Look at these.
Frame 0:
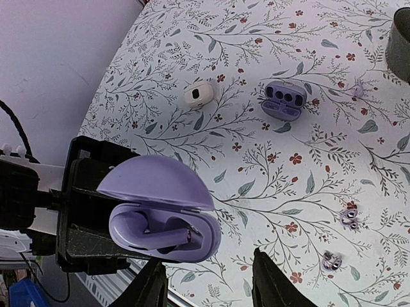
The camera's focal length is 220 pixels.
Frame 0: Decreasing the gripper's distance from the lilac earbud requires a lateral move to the left.
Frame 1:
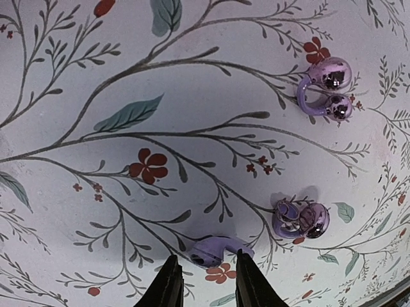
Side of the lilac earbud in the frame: right.
